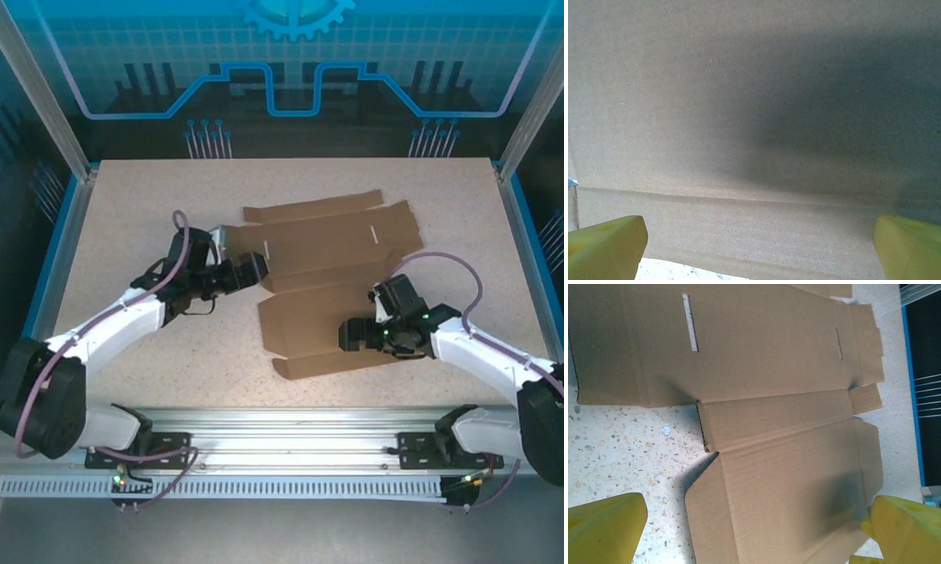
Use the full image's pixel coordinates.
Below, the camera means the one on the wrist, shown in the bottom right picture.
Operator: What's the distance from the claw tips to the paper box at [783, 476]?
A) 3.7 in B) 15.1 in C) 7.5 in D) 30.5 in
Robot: C
